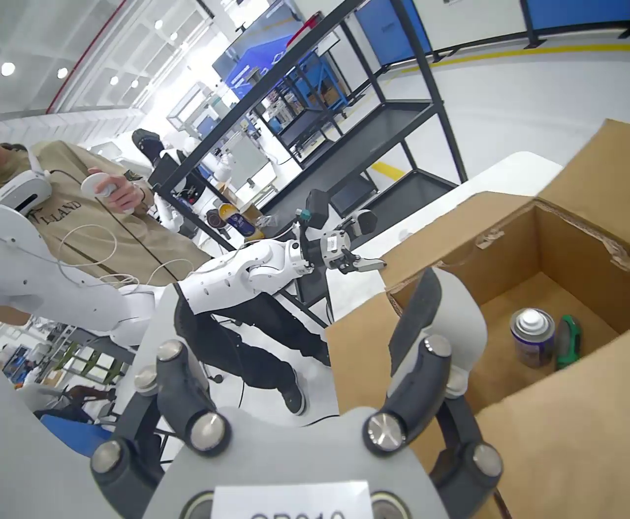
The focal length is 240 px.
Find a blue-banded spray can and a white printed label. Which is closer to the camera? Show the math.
Blue-banded spray can: at (532, 327), depth ≈ 26.6 cm
White printed label: at (346, 500), depth ≈ 5.3 cm
Depths: 5.3 < 26.6
Closer: white printed label
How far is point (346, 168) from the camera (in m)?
0.766
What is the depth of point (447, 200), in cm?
61.0
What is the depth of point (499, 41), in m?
2.049
